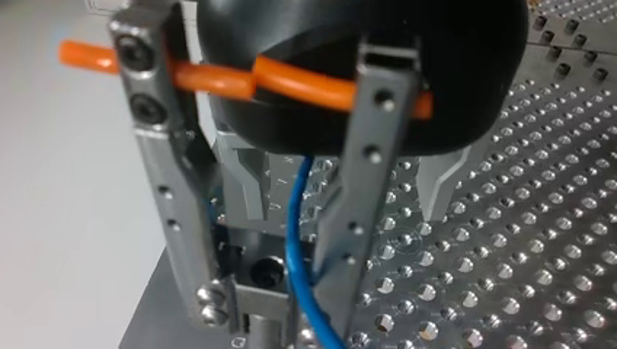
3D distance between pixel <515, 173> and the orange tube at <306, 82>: 26.8 centimeters
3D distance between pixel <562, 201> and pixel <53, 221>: 29.0 centimeters
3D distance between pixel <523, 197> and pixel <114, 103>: 27.9 centimeters
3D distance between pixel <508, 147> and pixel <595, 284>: 10.6 centimeters
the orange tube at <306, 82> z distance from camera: 4.7 centimeters
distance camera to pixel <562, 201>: 26.6 centimeters
